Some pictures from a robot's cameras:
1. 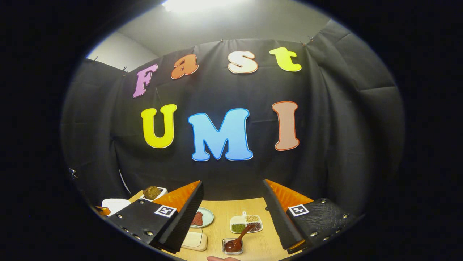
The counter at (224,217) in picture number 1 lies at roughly 46.7 centimeters from the camera.
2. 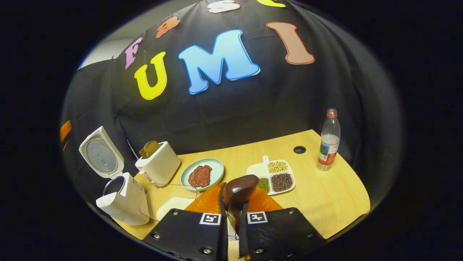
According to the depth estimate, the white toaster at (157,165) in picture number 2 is 42.0 centimeters from the camera.
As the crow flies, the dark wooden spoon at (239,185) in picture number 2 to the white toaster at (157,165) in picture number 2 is 48.8 centimeters.
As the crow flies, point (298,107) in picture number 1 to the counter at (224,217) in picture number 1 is 81.1 centimeters.
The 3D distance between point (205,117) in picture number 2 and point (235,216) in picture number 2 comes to 49.5 centimeters.
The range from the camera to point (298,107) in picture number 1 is 56.5 centimeters.
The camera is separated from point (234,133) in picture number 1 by 58.7 centimeters.
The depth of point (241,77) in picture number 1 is 59.4 centimeters.
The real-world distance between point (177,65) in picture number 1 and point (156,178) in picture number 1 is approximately 92.9 centimeters.
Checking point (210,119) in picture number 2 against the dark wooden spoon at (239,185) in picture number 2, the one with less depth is the dark wooden spoon at (239,185) in picture number 2.
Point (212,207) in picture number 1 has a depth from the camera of 56.1 centimeters.
